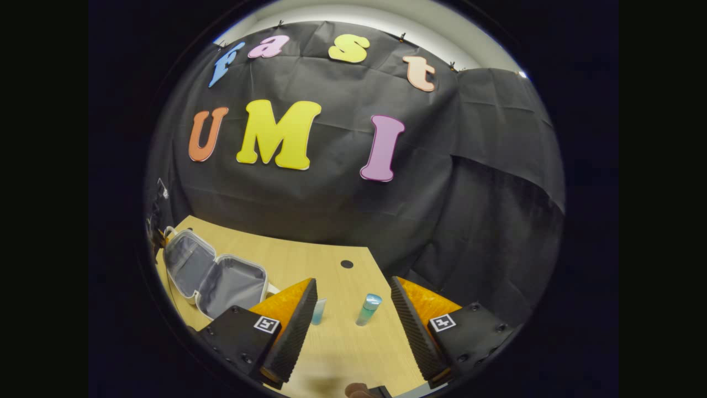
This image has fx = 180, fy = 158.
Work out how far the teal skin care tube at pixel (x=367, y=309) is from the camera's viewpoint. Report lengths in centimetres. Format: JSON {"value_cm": 40.0}
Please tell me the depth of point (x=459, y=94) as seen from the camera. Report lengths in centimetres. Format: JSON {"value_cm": 69.7}
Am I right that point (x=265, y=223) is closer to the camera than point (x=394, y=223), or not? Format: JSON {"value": true}
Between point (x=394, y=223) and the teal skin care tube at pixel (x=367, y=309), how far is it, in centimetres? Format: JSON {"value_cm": 56.4}
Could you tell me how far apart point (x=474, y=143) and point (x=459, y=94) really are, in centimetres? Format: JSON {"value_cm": 39.3}
